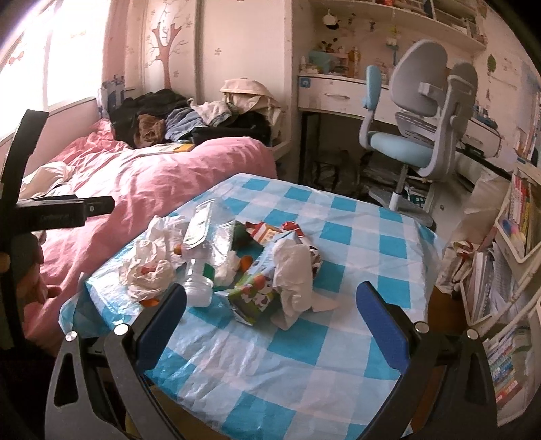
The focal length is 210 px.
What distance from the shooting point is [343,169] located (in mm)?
1288

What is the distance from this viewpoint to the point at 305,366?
0.590ft

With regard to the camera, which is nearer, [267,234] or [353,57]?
[267,234]

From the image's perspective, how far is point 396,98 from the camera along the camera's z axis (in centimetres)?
50.3

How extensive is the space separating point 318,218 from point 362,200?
98.2 cm

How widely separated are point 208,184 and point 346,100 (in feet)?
2.692

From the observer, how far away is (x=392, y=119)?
0.799 meters

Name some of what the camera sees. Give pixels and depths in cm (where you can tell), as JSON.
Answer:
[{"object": "table", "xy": [355, 237], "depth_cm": 35.6}, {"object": "squashed drink carton", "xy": [253, 294], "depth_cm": 20.4}, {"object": "red snack wrapper", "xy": [267, 233]}]

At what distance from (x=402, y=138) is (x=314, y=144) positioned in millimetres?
882

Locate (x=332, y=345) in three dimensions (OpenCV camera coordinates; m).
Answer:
(0.069, 0.131, 0.199)

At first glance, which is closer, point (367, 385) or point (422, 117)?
point (367, 385)

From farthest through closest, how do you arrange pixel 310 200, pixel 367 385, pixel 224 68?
pixel 224 68 > pixel 310 200 > pixel 367 385

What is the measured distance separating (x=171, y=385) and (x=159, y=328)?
0.487 ft

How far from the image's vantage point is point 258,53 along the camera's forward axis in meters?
0.833

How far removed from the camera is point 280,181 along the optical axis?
53.2cm

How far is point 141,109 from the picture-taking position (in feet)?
3.202

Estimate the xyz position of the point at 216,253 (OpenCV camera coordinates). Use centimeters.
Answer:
(-7.4, 3.5, 27.5)

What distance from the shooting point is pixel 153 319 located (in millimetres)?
73
